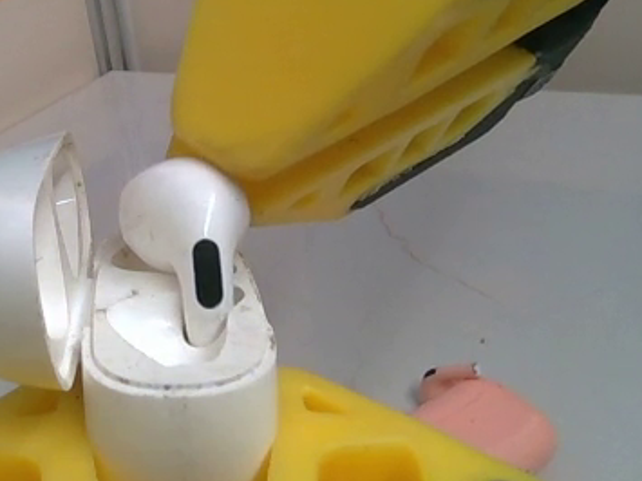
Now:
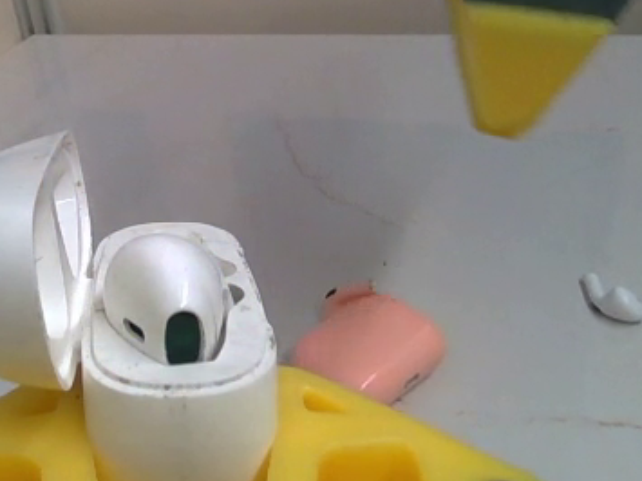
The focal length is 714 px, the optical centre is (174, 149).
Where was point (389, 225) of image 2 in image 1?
[486, 298]
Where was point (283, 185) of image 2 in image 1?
[370, 246]
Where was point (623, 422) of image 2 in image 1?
out of view
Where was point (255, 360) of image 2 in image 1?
on the gripper
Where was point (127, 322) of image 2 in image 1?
moved
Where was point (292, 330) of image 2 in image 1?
hidden
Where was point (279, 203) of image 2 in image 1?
[367, 266]
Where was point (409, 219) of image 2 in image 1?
[507, 293]
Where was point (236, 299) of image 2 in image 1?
on the gripper
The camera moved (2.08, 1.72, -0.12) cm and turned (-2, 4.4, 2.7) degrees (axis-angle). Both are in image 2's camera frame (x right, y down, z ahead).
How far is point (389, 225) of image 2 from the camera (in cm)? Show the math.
Same point in image 1: (486, 298)
Lens distortion: small
Corrected for the turn = (486, 298) rotated by (2, -4.4, -2.7) degrees = (427, 255)
Parallax in x = 427 − 389 = 38 px
Pixels from centre = 427 − 174 = 253 px
Depth = (focal length × move right − pixels from centre × move ahead) / parallax = (714 × 2.08 − 253 × (-0.12)) / 38 = (1485.12 − (-30.36)) / 38 = 1515.48 / 38 = 39.9 cm
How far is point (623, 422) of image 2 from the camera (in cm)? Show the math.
Same point in image 1: out of view, so can't triangulate
Depth ≈ 25.8 cm
